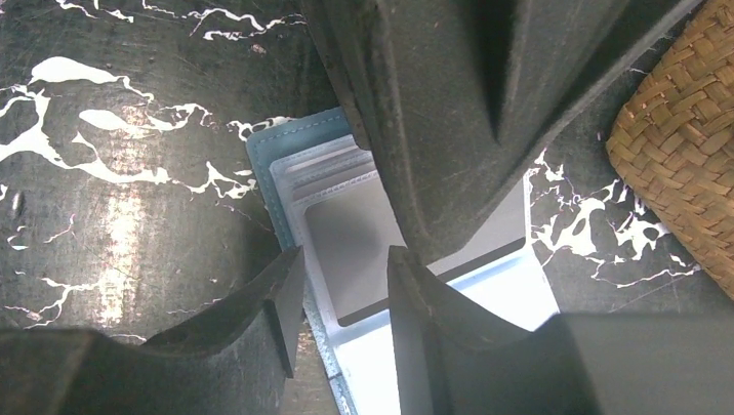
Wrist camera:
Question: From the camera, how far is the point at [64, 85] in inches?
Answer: 5.8

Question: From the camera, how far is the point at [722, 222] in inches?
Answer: 7.3

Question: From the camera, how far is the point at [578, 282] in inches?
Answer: 8.4

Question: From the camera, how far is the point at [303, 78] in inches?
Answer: 6.7

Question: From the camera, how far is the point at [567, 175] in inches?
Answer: 8.2

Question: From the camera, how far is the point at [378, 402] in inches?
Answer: 7.1

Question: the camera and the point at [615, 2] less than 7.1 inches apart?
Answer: yes

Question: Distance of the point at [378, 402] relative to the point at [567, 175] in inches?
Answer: 5.1

